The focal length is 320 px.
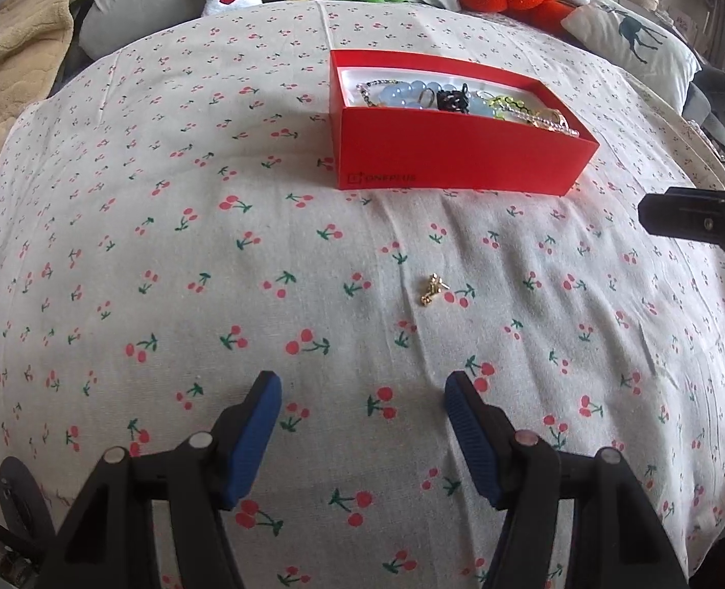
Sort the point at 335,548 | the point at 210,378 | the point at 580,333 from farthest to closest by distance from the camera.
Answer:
the point at 580,333, the point at 210,378, the point at 335,548

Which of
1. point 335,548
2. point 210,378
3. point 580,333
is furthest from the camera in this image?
point 580,333

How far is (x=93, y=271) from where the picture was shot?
0.135 metres

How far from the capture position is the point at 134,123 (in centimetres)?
20.8

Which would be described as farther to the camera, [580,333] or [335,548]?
[580,333]

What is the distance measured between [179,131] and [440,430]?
27.2 centimetres

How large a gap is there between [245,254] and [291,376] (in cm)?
6.3

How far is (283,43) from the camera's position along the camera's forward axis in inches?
10.68

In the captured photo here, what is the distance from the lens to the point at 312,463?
0.104 meters

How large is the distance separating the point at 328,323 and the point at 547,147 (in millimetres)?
170

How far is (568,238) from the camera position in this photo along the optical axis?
0.563 ft

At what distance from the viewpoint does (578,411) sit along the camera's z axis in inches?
4.59

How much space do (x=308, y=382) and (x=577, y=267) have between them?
0.550ft

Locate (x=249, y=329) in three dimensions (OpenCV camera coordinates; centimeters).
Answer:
(-4.8, 1.5, 12.9)

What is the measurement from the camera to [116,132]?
20.6 cm

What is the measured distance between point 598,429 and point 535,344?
2.26 inches

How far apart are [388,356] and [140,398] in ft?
0.369

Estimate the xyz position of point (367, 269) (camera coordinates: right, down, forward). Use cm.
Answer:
(0.2, -1.2, 14.7)

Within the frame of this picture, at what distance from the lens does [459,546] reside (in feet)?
0.283

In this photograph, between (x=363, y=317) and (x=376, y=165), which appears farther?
(x=376, y=165)

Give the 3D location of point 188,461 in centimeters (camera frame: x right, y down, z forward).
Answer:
(-4.4, 4.2, 6.2)

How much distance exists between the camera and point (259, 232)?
0.490ft

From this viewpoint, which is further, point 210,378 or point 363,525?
point 210,378
